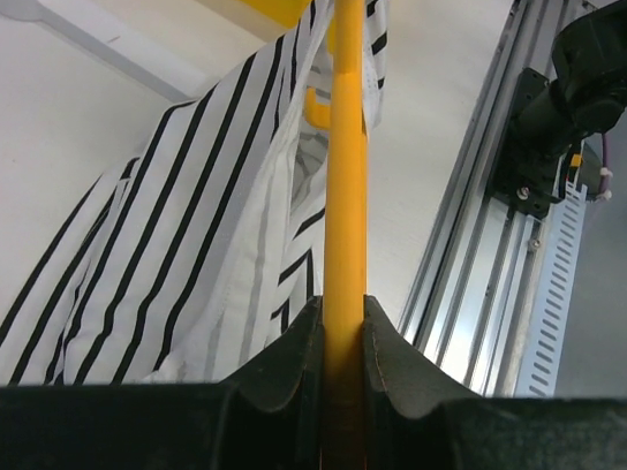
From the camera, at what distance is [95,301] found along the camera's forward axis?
10.89 inches

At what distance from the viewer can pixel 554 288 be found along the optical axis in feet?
1.389

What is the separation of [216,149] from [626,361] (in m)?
0.426

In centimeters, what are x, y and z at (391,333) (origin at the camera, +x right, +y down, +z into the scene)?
(1.9, 2.4, 10.7)

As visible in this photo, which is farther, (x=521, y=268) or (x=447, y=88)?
(x=447, y=88)

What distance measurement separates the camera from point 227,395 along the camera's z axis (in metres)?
0.038

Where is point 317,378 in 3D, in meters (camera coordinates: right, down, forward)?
(0.001, 0.030, 0.093)

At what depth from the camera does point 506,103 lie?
0.505m

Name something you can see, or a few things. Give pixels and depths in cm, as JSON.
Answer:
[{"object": "amber bar", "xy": [347, 169], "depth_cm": 12.9}]

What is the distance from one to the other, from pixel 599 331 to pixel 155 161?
0.426 m

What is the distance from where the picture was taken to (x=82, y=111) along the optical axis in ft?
1.206

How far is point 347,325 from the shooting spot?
112 mm

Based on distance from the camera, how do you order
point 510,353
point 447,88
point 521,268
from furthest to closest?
point 447,88 > point 521,268 > point 510,353

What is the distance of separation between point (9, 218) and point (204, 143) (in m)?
0.143

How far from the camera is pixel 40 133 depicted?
352mm

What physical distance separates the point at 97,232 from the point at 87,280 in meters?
0.053

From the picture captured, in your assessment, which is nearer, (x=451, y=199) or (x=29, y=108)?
(x=29, y=108)

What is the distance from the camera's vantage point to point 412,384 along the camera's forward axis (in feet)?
0.253
